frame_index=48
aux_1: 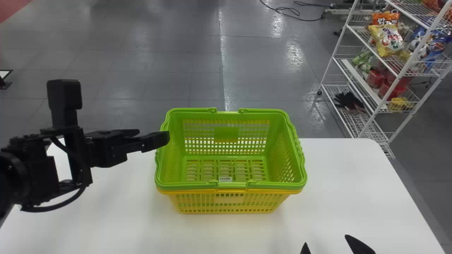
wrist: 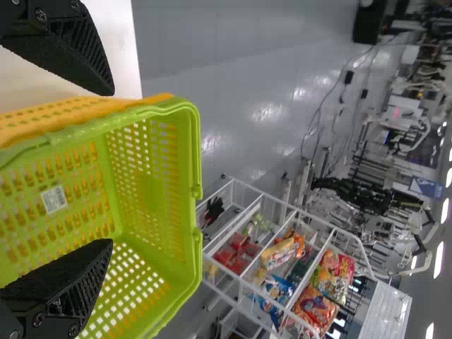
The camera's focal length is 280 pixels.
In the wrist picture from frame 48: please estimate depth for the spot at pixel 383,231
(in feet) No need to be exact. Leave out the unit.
10
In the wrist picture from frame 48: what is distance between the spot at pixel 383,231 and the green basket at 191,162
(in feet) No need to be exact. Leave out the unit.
11
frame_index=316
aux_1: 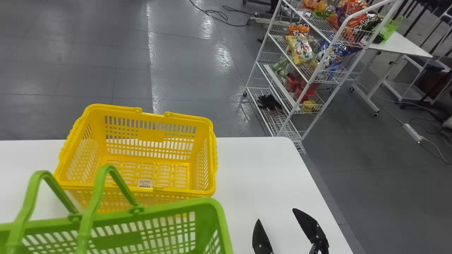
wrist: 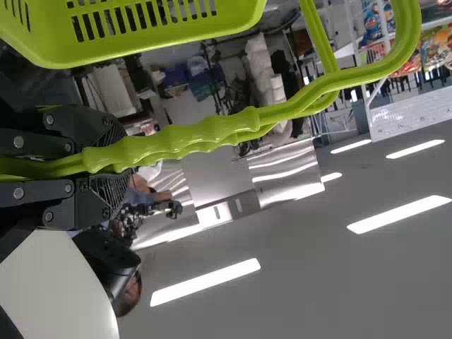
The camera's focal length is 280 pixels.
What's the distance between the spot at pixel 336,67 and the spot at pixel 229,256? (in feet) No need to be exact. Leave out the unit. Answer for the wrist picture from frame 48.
10
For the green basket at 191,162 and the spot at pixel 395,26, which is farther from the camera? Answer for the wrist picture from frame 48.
spot at pixel 395,26
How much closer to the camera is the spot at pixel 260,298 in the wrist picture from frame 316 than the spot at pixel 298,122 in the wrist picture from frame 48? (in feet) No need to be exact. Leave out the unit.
2
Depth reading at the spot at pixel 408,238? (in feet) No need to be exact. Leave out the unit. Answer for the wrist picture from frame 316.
9
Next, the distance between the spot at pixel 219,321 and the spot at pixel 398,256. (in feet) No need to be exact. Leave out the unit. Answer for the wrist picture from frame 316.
6
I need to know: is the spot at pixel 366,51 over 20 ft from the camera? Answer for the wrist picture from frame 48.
no
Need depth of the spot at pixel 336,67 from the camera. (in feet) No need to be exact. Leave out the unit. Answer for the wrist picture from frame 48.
12
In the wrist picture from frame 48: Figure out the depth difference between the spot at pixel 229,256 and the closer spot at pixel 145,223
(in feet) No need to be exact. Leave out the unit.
4
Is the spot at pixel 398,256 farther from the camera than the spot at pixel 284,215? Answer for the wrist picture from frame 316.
no
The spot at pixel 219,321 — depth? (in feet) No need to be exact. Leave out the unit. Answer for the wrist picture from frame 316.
8
